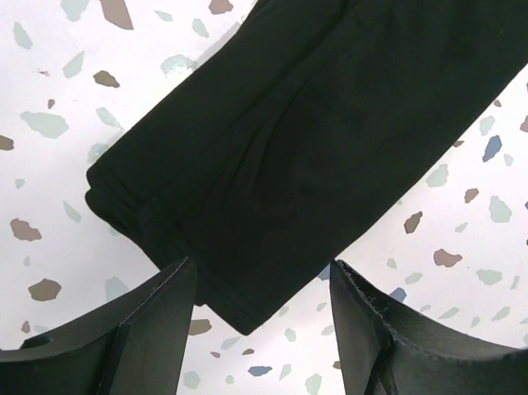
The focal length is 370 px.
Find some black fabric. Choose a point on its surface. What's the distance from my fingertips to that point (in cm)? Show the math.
Where the fingertips would meet: pixel (261, 265), depth ≈ 14.8 cm
Black fabric: pixel (348, 80), depth ≈ 19.3 cm
Ahead = object depth − fingertip depth = 19.3 − 14.8 = 4.5 cm
Right of the fingertips ≈ 4.3 cm
Down from the fingertips ≈ -8.9 cm
Distance = √(ahead² + right² + down²) = √(4.5² + 4.3² + (-8.9)²) = 10.9 cm
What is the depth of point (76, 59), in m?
0.180
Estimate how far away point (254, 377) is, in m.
0.254
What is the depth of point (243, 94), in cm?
19.1
